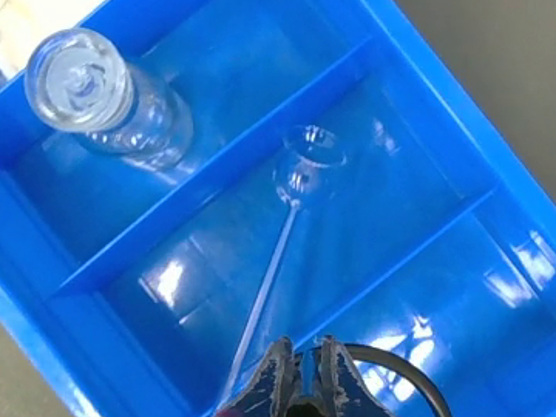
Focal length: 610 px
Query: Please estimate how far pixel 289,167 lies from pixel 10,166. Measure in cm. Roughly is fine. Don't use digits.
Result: Fifteen centimetres
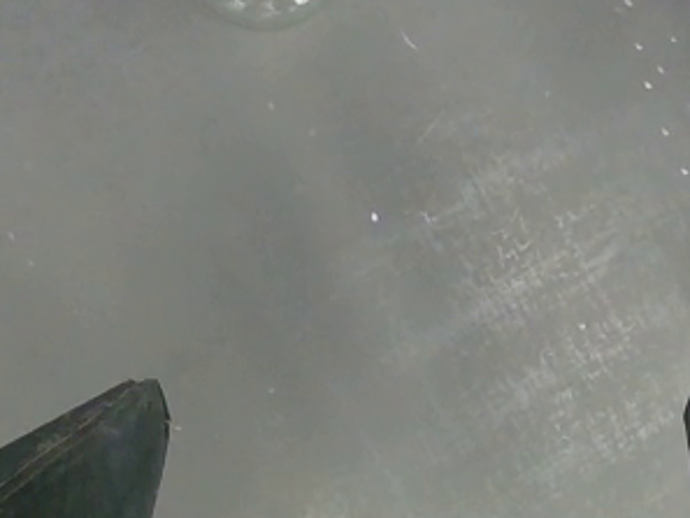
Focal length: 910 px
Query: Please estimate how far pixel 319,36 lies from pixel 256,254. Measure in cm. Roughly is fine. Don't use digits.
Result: Seven centimetres
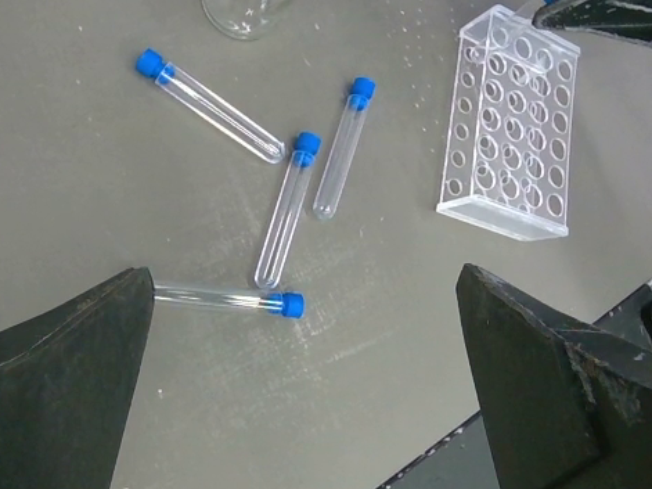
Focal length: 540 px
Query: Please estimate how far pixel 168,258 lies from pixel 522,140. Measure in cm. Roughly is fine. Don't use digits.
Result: Twenty-two centimetres
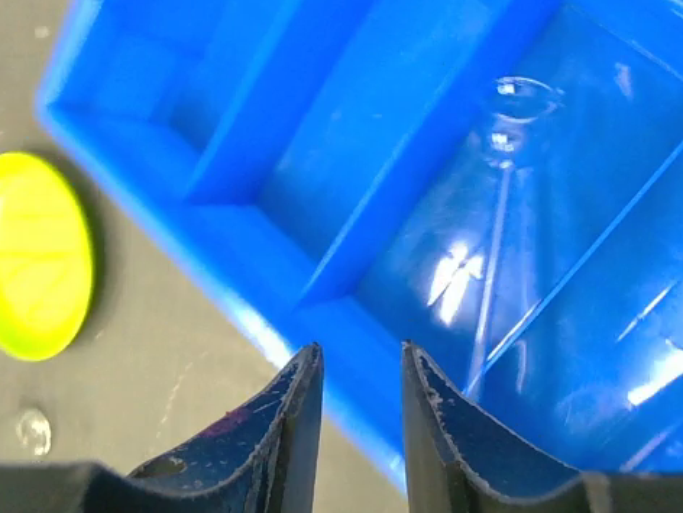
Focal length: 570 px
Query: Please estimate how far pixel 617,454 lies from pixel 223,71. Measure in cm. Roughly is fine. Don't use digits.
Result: Thirty centimetres
